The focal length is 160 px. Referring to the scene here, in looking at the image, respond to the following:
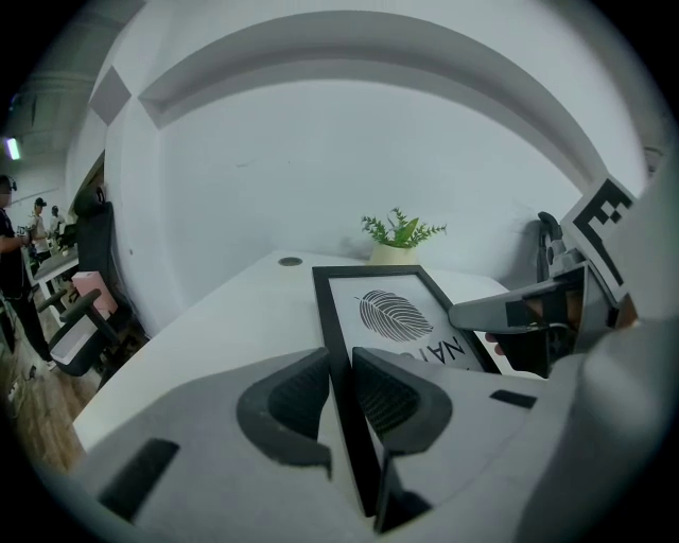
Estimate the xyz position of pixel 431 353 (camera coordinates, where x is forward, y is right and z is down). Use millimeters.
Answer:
(126, 82, 77)

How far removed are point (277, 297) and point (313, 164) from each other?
38.7cm

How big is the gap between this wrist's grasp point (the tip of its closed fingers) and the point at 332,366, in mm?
23

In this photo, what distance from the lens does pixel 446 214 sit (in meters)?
0.434

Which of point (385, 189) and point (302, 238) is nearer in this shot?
point (385, 189)

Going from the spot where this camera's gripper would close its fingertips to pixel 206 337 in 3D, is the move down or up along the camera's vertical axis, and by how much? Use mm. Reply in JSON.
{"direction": "down", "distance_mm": 37}

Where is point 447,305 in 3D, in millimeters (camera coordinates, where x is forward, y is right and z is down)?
(153, 115, 39)

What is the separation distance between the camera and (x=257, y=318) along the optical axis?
0.220 m

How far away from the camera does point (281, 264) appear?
0.408 meters

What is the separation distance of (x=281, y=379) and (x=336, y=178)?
1.586 ft

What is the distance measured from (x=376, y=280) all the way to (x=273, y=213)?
17.72 inches

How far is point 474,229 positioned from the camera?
43.8 cm

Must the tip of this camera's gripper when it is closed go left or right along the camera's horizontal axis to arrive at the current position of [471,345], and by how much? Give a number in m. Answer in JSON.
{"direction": "right", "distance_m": 0.127}

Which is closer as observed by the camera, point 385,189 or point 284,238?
point 385,189

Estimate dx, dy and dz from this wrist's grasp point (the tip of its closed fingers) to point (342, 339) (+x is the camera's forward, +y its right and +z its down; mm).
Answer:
(13, -7, 3)

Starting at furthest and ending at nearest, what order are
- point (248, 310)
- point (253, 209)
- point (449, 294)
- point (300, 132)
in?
point (253, 209)
point (300, 132)
point (449, 294)
point (248, 310)

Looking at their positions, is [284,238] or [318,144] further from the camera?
[284,238]

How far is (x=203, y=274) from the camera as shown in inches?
23.54

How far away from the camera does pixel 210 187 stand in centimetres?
45.4

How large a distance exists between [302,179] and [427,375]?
0.516 metres

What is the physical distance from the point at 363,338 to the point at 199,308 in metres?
0.271

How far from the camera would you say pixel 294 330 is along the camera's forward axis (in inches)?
8.33

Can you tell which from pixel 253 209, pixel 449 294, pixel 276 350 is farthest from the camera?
pixel 253 209

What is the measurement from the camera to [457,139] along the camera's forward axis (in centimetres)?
34.0

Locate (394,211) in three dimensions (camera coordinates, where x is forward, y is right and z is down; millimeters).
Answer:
(449, 158, -176)

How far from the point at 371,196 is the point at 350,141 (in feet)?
0.569

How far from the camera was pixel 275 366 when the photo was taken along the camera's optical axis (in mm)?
75
